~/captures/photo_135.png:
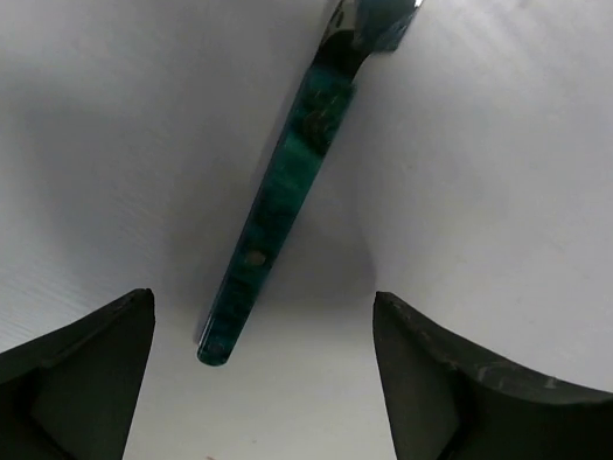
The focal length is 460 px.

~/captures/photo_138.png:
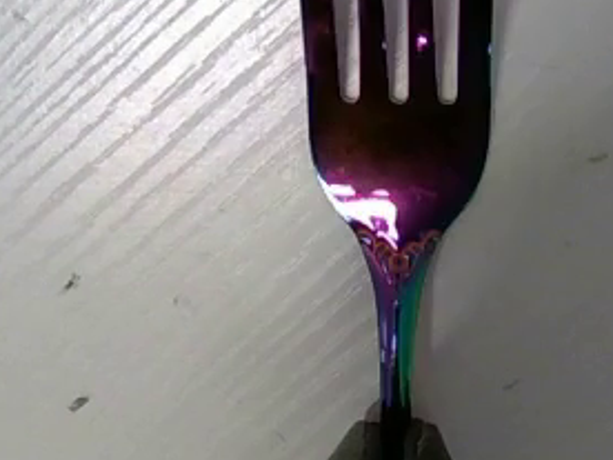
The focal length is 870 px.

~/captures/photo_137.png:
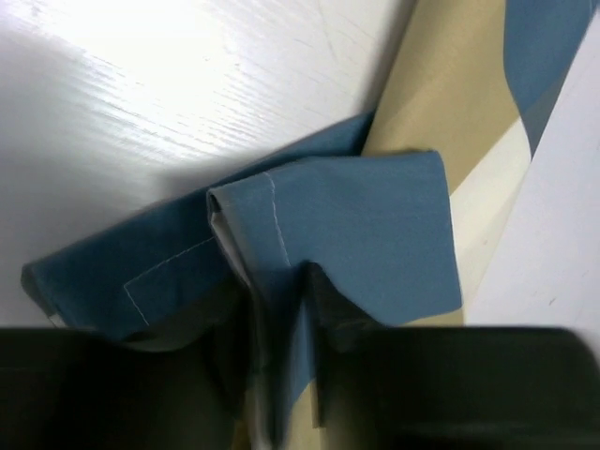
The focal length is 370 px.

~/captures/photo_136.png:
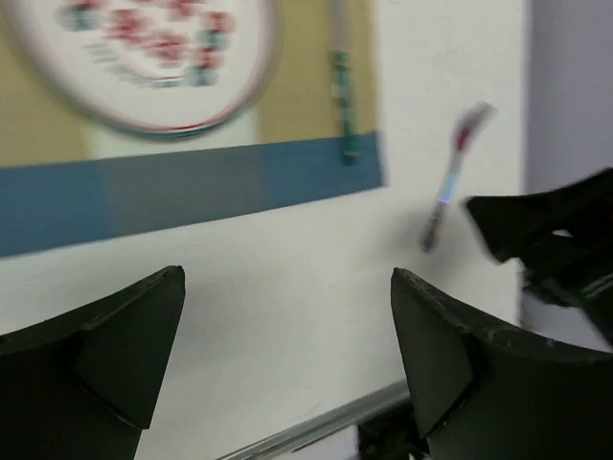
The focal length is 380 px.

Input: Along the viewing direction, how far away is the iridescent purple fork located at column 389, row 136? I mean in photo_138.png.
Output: around 12.8 centimeters
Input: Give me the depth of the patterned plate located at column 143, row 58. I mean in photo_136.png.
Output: around 30.4 centimeters
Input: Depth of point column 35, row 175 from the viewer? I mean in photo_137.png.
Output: around 10.9 centimeters
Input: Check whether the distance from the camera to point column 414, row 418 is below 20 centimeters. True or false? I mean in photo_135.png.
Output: true
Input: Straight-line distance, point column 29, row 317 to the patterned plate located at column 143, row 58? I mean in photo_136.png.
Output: around 22.8 centimeters
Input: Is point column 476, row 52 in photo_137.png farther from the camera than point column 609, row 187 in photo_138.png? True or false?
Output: true
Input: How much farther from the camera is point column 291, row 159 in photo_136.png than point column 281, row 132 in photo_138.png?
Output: 24.7 centimeters
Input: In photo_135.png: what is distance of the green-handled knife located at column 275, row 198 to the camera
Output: around 13.1 centimeters
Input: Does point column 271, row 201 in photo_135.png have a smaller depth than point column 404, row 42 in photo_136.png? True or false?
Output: true
